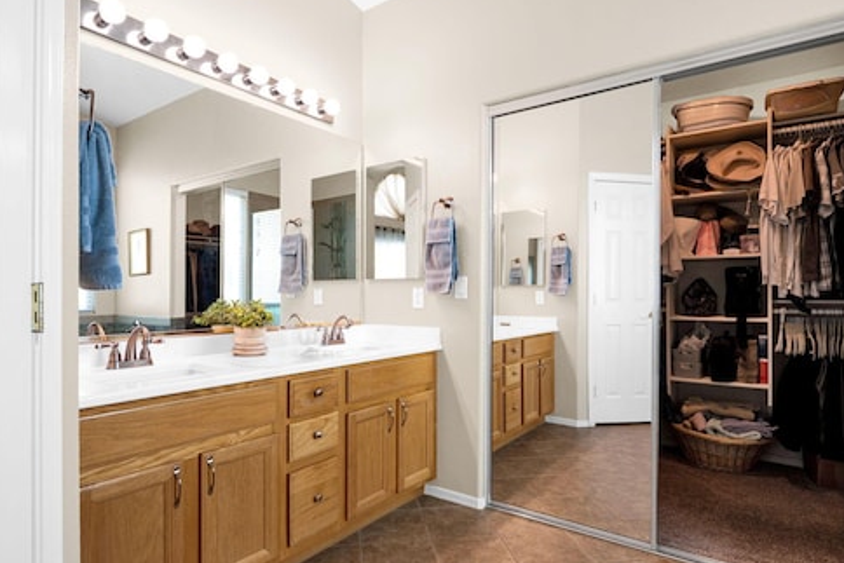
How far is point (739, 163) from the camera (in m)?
3.21
